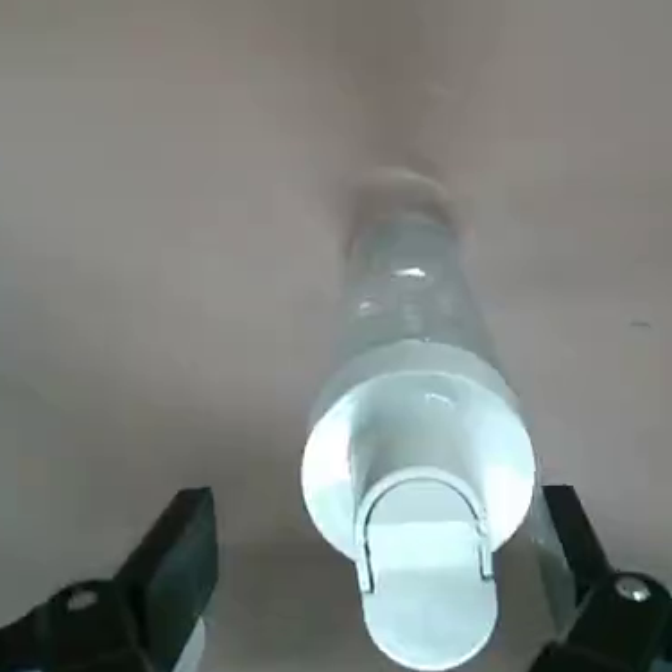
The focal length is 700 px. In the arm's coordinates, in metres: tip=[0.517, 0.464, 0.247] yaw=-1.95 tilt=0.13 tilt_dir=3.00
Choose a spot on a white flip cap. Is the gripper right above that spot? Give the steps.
White flip cap: at (425, 560)
Where the gripper would land: (383, 502)
Offset right in the picture ≈ 0.009 m
Offset up in the picture ≈ -0.006 m
Picture right, in the arm's axes = (cos(yaw), sin(yaw)) = (cos(-1.95), sin(-1.95)) = (-0.370, -0.929)
Picture up, in the arm's axes = (-sin(yaw), cos(yaw)) = (0.929, -0.370)
Move = offset right × picture right + offset up × picture up = 0.009 × (-0.370, -0.929) + (-0.006) × (0.929, -0.370) = (-0.009, -0.006) m
New position = tip + move = (0.517, 0.464) + (-0.009, -0.006) = (0.508, 0.458) m
Length of the move = √((-0.009)² + (-0.006)²) = 0.011 m
Lined up (within 0.02 m)? 0.011 < 0.02, so yes
